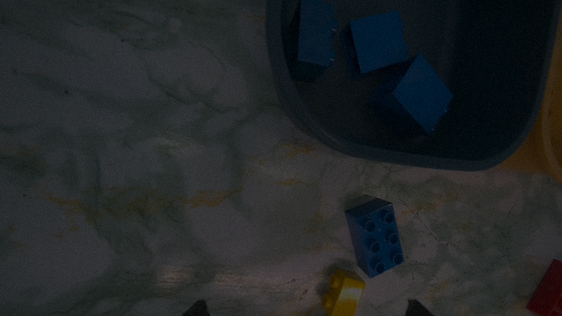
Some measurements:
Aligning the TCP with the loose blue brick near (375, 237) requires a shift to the right.
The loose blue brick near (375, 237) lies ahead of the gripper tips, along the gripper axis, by 7.3 centimetres.
